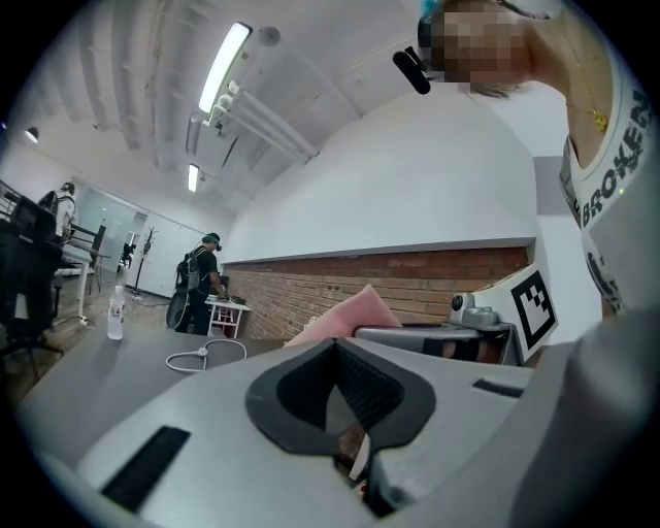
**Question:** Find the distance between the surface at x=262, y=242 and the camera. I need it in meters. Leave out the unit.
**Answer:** 2.111

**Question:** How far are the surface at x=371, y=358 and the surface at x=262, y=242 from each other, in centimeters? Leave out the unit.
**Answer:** 229.4

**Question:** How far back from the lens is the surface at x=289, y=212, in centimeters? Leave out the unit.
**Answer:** 180.2

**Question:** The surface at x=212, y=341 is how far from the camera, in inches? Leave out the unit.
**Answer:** 26.4

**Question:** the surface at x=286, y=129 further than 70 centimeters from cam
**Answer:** yes

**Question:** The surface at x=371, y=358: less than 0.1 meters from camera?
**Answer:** yes

